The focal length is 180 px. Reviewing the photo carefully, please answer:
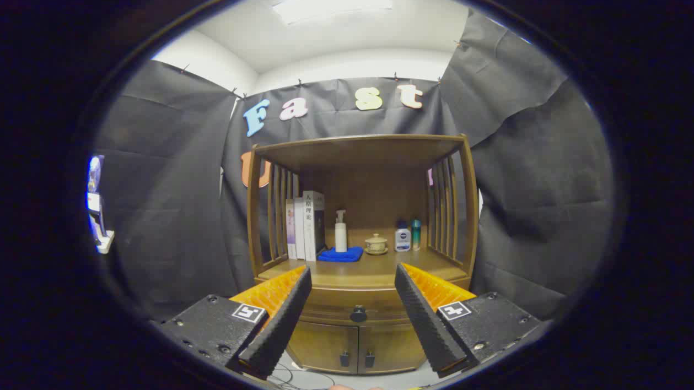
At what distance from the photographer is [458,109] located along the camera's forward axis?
0.944 meters

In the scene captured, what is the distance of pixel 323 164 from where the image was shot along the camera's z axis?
1.996 ft

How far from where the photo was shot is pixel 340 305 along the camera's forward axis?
1.085 feet

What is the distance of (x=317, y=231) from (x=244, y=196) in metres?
0.702

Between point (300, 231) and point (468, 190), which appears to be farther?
point (300, 231)

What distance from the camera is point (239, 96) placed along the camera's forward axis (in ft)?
3.821

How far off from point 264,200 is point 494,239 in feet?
4.573

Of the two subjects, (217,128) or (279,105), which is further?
(279,105)

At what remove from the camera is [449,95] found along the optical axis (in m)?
1.000

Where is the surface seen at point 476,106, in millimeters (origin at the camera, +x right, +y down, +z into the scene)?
(811, -655, 744)

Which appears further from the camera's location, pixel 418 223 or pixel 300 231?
pixel 418 223

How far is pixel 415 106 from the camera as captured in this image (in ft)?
3.623

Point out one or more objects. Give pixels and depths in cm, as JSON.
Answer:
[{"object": "blue cloth", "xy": [340, 254], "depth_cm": 56.0}, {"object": "closed drawer", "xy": [356, 304], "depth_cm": 32.7}, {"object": "worktop", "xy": [376, 266], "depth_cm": 48.9}]

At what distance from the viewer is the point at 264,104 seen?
119.5 centimetres

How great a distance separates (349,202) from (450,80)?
4.529 feet

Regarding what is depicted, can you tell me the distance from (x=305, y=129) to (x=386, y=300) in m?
1.211

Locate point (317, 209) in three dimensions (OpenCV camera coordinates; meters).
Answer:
(-0.104, 0.057, 0.626)

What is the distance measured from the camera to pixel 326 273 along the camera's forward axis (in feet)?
1.451
